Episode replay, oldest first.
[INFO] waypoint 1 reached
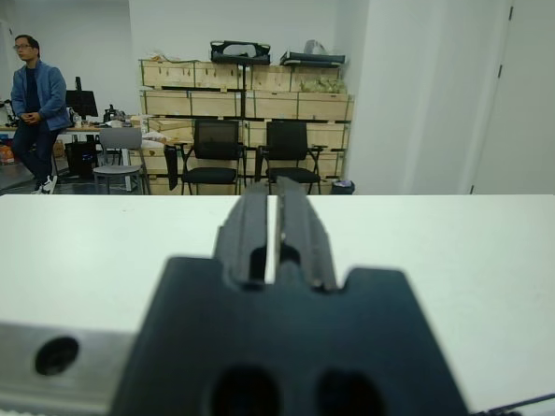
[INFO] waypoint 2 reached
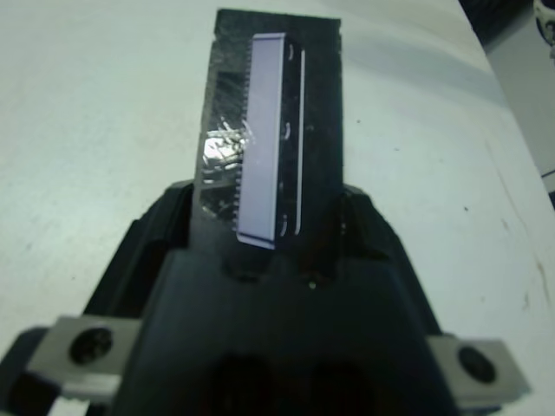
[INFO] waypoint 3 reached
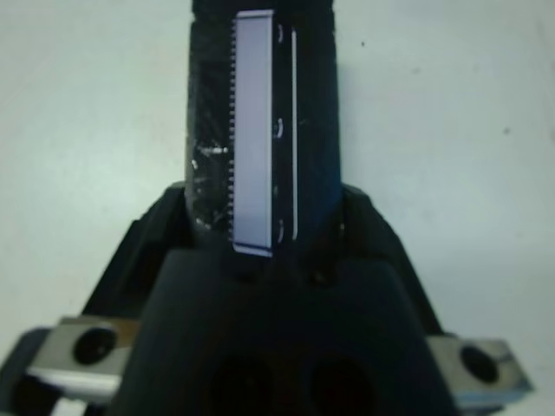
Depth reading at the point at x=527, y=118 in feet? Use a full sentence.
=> The point at x=527, y=118 lies at roughly 0.4 feet from the camera.
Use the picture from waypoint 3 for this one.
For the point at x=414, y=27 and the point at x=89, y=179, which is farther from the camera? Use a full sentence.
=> Between the point at x=414, y=27 and the point at x=89, y=179, the object deeper in the scene is the point at x=414, y=27.
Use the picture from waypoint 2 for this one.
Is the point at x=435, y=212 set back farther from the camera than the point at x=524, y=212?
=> No.
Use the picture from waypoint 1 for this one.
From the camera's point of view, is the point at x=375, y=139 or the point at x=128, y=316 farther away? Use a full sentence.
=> Checking the point at x=128, y=316 against the point at x=375, y=139, the farther from the camera turns out to be the point at x=375, y=139.
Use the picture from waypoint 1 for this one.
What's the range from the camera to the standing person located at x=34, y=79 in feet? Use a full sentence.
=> The scene depth at the standing person located at x=34, y=79 is 7.7 feet.
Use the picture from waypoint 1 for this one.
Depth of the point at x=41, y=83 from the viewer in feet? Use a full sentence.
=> The estimated depth of the point at x=41, y=83 from the camera is 7.7 feet.
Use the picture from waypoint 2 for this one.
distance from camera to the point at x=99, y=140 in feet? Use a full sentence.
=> In camera coordinates, the point at x=99, y=140 has a depth of 0.4 feet.
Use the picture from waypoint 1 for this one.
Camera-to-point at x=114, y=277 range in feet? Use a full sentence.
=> The camera's distance to the point at x=114, y=277 comes out to 1.1 feet.
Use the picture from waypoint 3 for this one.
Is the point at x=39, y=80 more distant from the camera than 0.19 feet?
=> Yes.
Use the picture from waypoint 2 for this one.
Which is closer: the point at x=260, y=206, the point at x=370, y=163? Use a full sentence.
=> Comparing the point at x=260, y=206 with the point at x=370, y=163, the nearer to the camera is the point at x=260, y=206.
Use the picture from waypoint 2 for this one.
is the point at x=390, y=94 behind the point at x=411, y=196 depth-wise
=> Yes.
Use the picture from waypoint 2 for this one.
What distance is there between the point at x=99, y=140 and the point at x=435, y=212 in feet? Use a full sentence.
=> The point at x=99, y=140 and the point at x=435, y=212 are 0.6 feet apart.
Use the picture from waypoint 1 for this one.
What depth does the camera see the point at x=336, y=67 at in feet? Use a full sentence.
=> The point at x=336, y=67 is at a depth of 8.8 feet.
